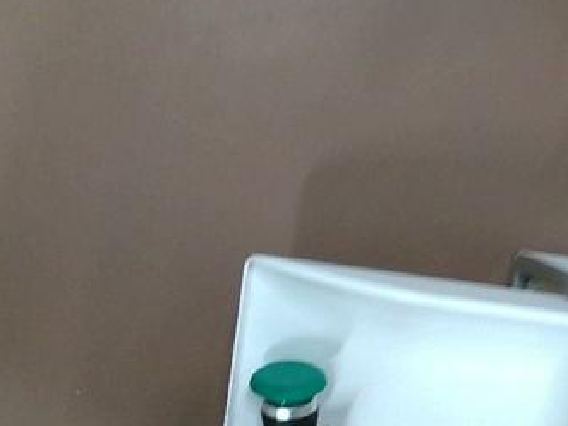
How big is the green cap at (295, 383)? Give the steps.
True span ≈ 3.6 cm
Opposite edges: (251, 383), (325, 383)
Span in pixels = 325 − 251 = 74 px
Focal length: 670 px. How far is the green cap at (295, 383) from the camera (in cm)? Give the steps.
Depth = focal length × true span ÷ span in pixels = 670 × 3.6 ÷ 74 = 32.6 cm
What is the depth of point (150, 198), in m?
0.41
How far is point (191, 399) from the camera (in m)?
0.44
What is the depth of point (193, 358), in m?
0.43
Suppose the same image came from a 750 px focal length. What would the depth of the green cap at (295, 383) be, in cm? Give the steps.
Depth = focal length × true span ÷ span in pixels = 750 × 3.6 ÷ 74 = 36.5 cm
